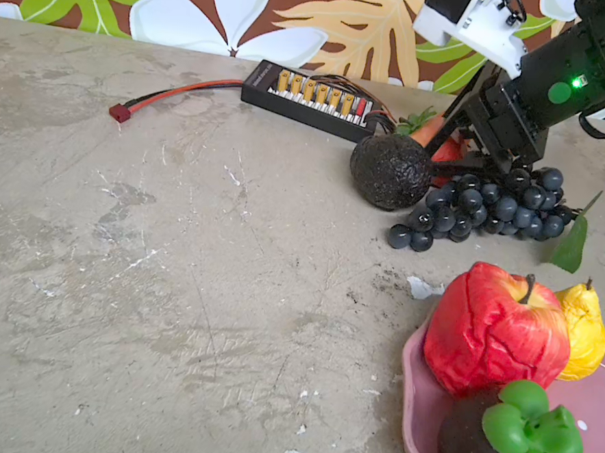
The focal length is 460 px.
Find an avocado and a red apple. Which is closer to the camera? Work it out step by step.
Avocado: at (391, 167), depth ~ 36.0 cm
Red apple: at (496, 339), depth ~ 23.2 cm
Depths: 23.2 < 36.0
Closer to the camera: red apple
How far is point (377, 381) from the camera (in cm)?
27.8
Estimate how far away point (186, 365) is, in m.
0.25
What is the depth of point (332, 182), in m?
0.41
